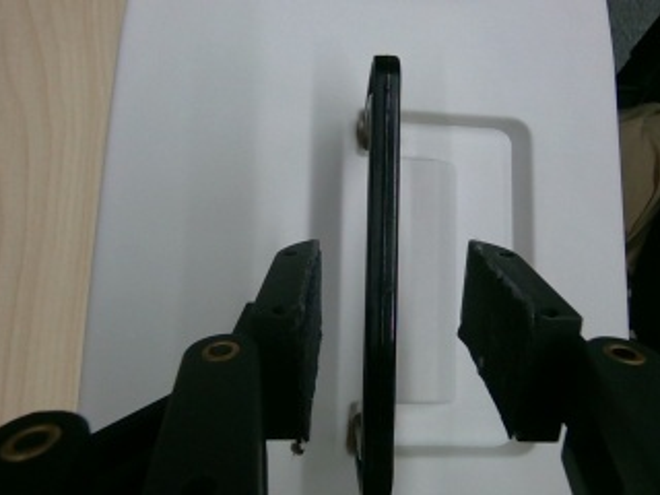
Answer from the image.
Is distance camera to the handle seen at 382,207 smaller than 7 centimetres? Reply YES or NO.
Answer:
NO
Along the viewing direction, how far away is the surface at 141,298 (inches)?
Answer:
5.6 inches
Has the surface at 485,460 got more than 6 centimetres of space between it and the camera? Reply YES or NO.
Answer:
YES
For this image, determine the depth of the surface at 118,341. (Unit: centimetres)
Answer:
14.1 centimetres
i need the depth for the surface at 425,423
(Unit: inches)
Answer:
5.5 inches
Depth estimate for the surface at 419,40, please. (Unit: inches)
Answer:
6.1 inches
